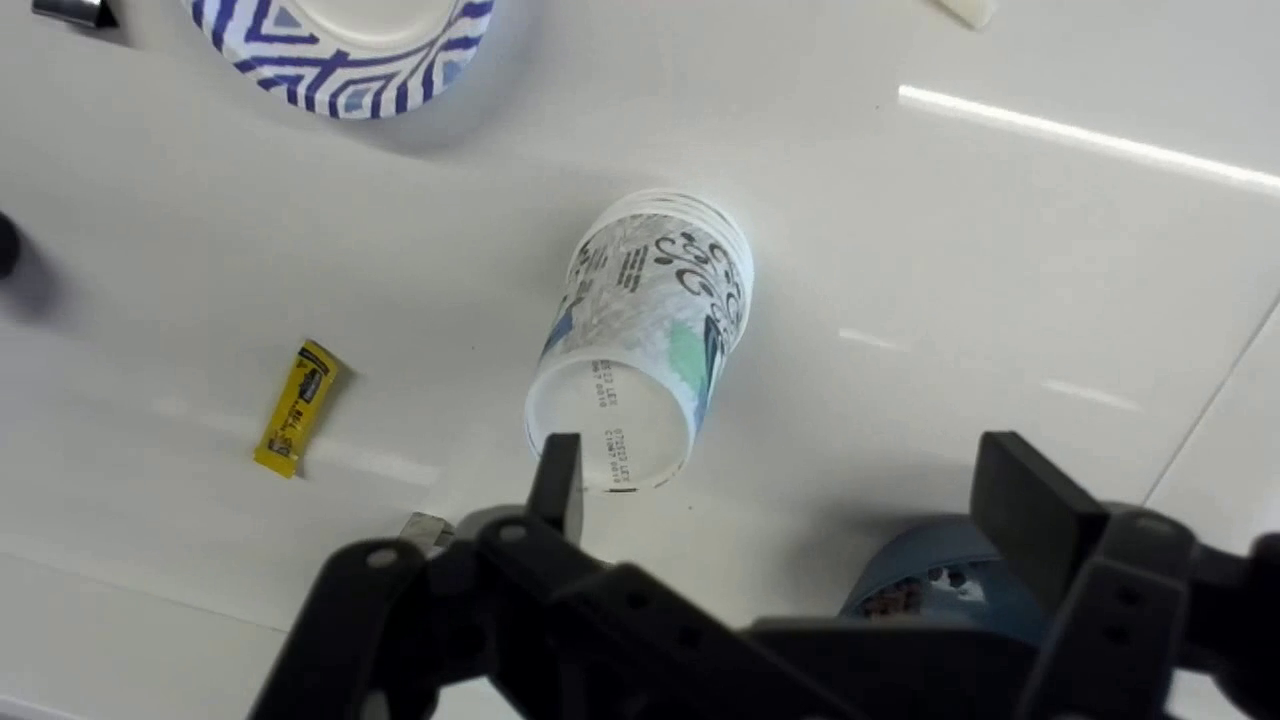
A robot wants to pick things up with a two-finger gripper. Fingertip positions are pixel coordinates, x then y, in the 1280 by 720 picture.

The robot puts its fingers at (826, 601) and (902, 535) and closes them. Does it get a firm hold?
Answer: No

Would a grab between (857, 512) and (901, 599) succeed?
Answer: Yes

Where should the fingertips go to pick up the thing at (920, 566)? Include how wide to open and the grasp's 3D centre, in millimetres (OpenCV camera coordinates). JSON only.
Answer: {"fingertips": [[868, 507], [924, 583]], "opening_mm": 63, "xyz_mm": [138, 100, 404]}

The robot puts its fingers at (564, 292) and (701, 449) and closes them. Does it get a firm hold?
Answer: Yes

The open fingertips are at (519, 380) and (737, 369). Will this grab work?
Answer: Yes

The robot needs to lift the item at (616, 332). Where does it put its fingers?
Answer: [[526, 321], [733, 400]]

